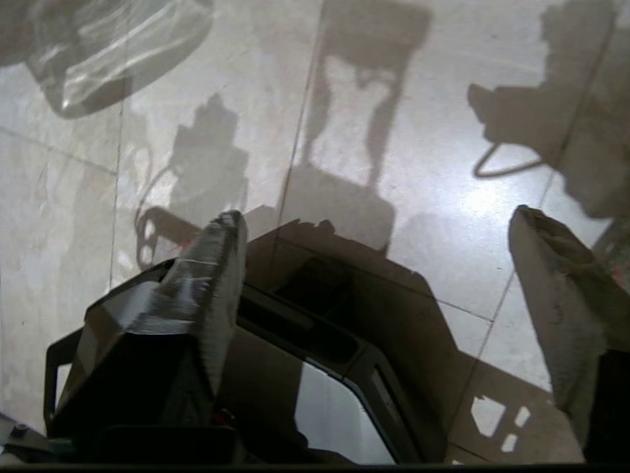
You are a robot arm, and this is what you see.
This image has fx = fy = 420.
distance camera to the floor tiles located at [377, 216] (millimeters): 581
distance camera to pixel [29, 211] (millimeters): 896
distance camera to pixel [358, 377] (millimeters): 382
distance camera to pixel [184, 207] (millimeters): 724
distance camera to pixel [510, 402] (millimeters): 555
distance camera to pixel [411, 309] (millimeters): 588
